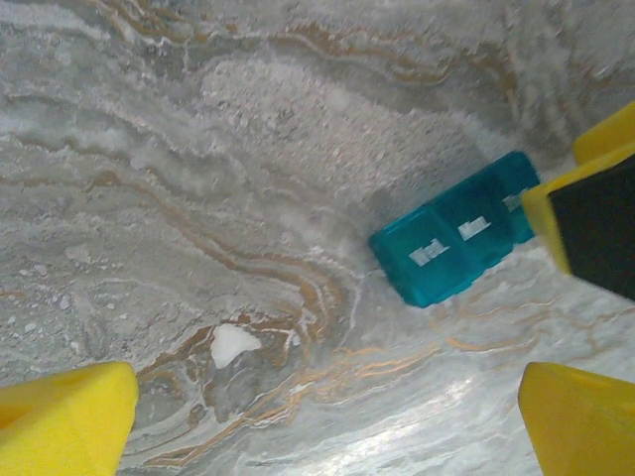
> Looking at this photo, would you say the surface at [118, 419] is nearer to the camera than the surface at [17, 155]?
yep
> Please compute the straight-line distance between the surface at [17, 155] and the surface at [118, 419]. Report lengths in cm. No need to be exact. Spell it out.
fourteen centimetres
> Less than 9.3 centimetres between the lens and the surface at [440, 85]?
nope
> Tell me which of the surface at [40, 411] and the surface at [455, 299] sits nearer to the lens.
the surface at [40, 411]
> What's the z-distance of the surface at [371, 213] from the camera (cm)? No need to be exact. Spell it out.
nineteen centimetres
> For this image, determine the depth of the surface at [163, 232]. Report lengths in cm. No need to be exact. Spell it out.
seventeen centimetres
